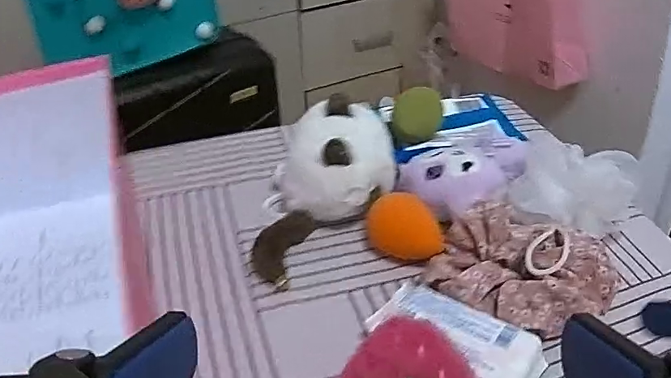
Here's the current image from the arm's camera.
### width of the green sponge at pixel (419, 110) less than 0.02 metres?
no

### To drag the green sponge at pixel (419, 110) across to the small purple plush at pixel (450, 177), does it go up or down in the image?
down

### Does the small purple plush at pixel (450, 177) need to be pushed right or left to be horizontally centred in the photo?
left

